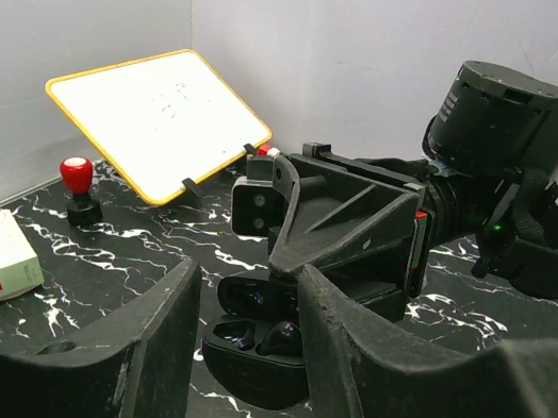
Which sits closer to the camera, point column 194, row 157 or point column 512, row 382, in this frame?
Point column 512, row 382.

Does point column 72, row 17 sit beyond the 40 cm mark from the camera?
Yes.

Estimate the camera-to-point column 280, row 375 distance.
Roughly 15.1 cm.

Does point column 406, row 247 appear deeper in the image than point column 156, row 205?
No.

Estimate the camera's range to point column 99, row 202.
Roughly 50.2 cm.

